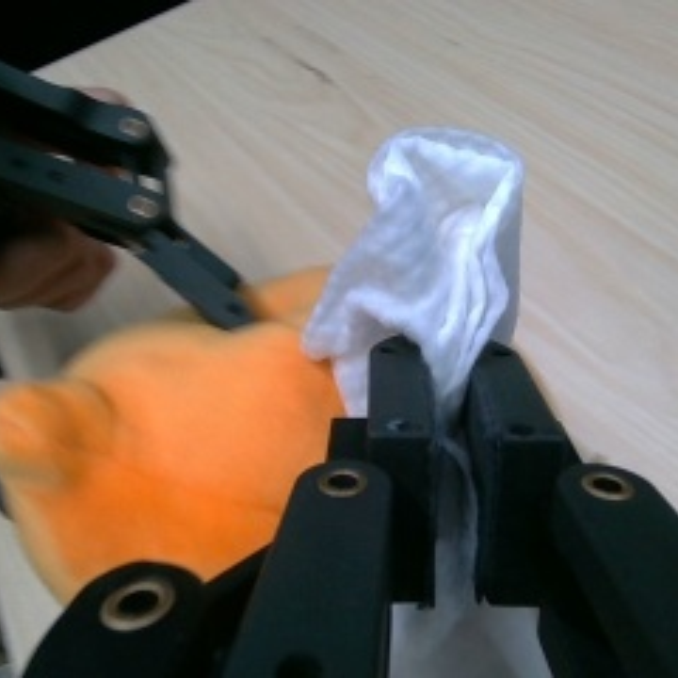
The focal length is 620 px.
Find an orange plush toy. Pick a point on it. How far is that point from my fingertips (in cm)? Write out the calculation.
Where the fingertips would meet: at (426, 374), depth ≈ 11.2 cm
Orange plush toy: at (148, 450), depth ≈ 12.9 cm
Forward = object depth - fingertip depth = 12.9 - 11.2 = 1.7 cm
Right of the fingertips ≈ -5.7 cm
Down from the fingertips ≈ 1.7 cm
Total distance = √(forward² + right² + down²) = √(1.7² + (-5.7)² + 1.7²) = 6.2 cm
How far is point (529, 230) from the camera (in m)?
0.281
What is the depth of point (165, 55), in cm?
45.0
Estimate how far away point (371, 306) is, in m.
0.103
